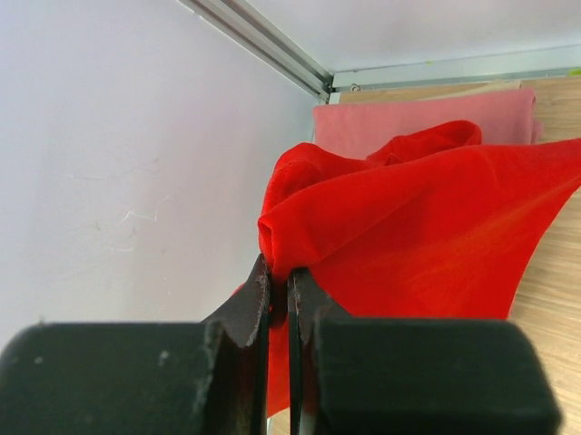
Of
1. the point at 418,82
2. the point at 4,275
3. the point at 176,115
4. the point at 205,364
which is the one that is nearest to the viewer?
the point at 205,364

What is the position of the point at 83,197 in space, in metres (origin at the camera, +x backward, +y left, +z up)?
(-0.313, 0.184, 0.020)

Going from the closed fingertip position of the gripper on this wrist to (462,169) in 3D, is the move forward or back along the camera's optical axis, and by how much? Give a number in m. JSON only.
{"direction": "forward", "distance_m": 0.048}

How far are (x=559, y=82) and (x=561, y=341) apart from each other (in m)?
0.236

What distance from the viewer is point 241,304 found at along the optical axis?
0.309 ft

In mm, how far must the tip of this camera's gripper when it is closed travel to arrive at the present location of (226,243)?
312

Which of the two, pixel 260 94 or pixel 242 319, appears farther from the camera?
pixel 260 94

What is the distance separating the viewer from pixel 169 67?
0.355 m

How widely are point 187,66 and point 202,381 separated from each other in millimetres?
394

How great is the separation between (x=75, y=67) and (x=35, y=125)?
5.8 centimetres

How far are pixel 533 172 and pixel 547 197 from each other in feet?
0.074

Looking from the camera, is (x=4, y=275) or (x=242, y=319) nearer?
(x=242, y=319)

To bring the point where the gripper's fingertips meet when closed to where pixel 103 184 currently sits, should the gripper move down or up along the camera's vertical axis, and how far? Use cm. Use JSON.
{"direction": "up", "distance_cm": 5.0}

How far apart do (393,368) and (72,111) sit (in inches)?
13.48

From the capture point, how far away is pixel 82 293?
0.325 meters

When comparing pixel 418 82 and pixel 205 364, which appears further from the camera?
pixel 418 82

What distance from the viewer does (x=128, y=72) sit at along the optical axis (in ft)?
1.065

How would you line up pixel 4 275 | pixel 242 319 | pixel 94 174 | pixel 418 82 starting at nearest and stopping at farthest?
pixel 242 319 < pixel 4 275 < pixel 94 174 < pixel 418 82

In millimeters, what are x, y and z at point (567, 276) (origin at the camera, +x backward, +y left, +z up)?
(-308, -242, -50)

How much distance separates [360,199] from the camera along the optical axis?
15.6cm

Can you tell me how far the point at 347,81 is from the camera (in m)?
0.497

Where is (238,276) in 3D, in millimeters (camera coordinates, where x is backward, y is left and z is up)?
(-475, 71, -76)

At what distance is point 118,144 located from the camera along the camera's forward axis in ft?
1.079

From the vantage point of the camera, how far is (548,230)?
1.050ft

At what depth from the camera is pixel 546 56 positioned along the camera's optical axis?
1.128ft

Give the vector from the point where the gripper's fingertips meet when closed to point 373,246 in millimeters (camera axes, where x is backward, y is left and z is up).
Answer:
(-29, -44, 4)

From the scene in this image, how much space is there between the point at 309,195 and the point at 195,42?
0.311m
